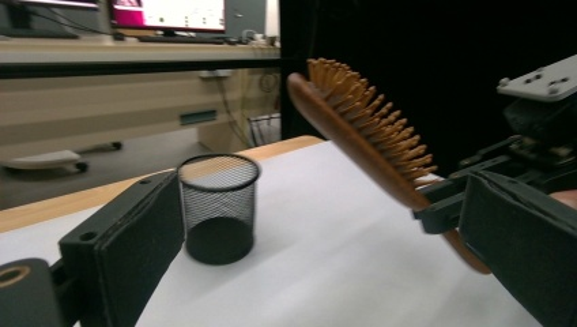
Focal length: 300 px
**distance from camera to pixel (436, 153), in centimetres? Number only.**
133.0

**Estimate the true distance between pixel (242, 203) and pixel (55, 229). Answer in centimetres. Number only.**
24.4

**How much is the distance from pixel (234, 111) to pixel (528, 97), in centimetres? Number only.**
159.1

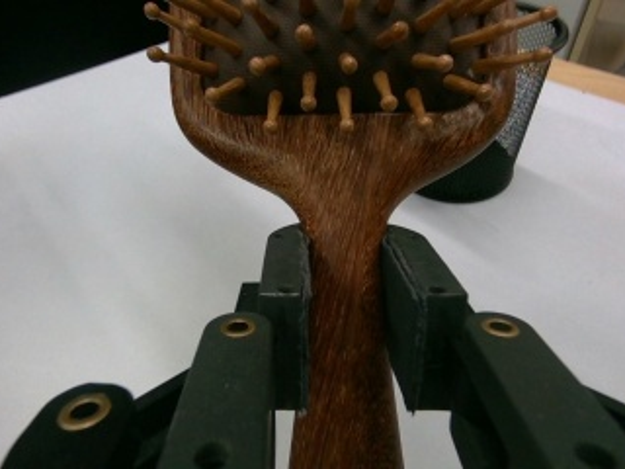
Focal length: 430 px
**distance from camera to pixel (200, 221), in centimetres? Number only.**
28.3

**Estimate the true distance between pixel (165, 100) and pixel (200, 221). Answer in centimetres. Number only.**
18.4

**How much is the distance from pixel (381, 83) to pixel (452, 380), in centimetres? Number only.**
5.4

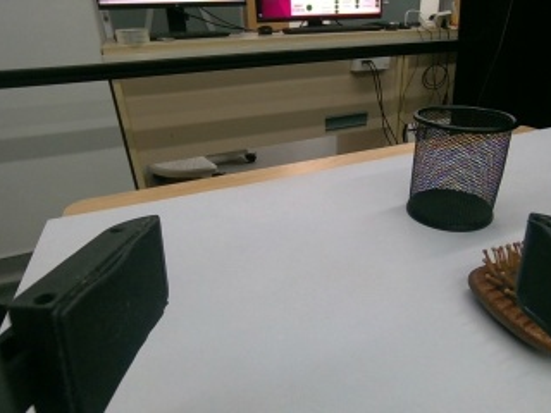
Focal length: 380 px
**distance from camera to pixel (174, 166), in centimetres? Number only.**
205.8

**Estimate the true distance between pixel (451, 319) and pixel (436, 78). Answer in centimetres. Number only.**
171.1

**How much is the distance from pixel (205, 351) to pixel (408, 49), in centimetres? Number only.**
131.2

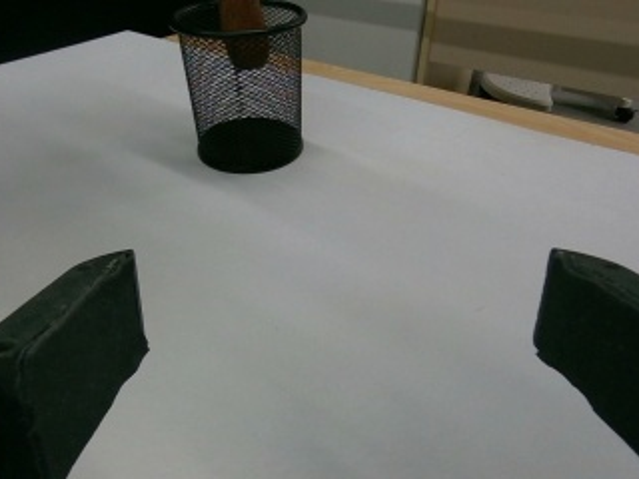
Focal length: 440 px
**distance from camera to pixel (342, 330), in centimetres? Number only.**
20.5

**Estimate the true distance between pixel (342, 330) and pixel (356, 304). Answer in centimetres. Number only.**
1.8

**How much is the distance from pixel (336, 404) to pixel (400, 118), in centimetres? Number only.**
28.3

